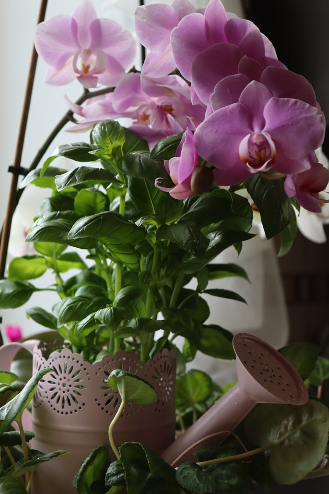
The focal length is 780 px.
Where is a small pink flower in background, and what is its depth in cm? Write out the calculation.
Location: (186, 171)
Edge pixels: (185, 198), (187, 129)
Size in the image = √((187 - 185)² + (198 - 129)²) = 69 px
Actual size ≈ 4.9 cm
Distance = focal length × actual size / size in the image = 780 × 4.9 / 69 = 55.4 cm
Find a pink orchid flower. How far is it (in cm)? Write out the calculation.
Location: (259, 135)
Edge pixels: (195, 147), (324, 122)
Size in the image = √((324 - 195)² + (147 - 122)²) = 131 px
Actual size ≈ 9.1 cm
Distance = focal length × actual size / size in the image = 780 × 9.1 / 131 = 54.2 cm
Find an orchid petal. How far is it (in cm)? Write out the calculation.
Location: (223, 135)
Edge pixels: (209, 162), (240, 103)
Size in the image = √((240 - 209)² + (162 - 103)²) = 67 px
Actual size ≈ 4.6 cm
Distance = focal length × actual size / size in the image = 780 × 4.6 / 67 = 53.6 cm
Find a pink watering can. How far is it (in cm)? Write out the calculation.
Location: (242, 396)
Edge pixels: (167, 462), (285, 358)
Size in the image = √((285 - 167)² + (462 - 358)²) = 157 px
Actual size ≈ 12.7 cm
Distance = focal length × actual size / size in the image = 780 × 12.7 / 157 = 63.1 cm
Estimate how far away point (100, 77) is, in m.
0.70
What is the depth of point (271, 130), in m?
0.54
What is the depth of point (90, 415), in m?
0.62
